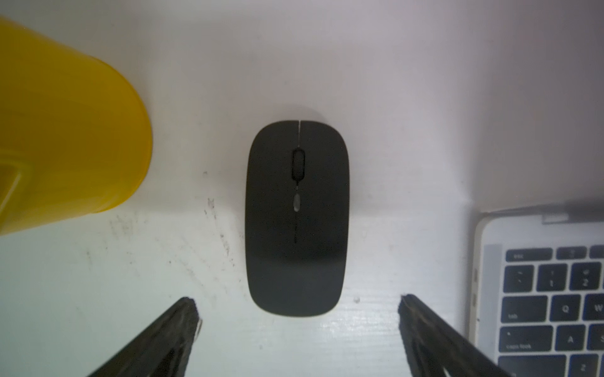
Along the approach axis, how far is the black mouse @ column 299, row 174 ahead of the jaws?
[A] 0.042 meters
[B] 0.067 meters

A

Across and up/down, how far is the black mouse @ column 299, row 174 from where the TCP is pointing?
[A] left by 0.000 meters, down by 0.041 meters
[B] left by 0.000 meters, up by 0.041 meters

B

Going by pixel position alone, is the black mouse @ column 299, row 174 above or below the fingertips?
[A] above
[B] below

A

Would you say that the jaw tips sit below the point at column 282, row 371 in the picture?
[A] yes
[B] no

B

